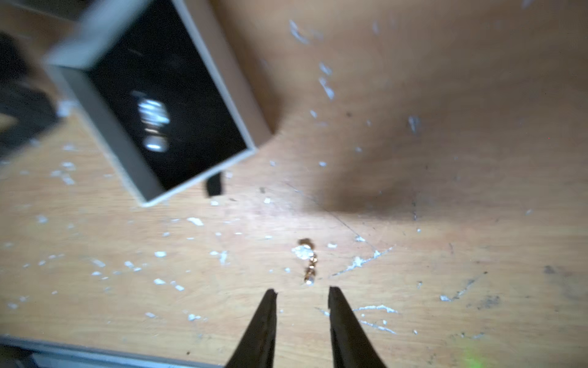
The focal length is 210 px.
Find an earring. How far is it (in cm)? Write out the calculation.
Pixel: (154, 115)
Opposite edges: (145, 126), (169, 122)
Size in pixels = sqrt((169 - 145)^2 + (126 - 122)^2) = 24 px
Physical size: about 1.3 cm
Distance = focal length * physical size / size in pixels = 210 * 1.3 / 24 = 11.4 cm
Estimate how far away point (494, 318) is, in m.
0.134
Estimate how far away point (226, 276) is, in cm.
16.3
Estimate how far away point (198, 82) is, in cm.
9.8
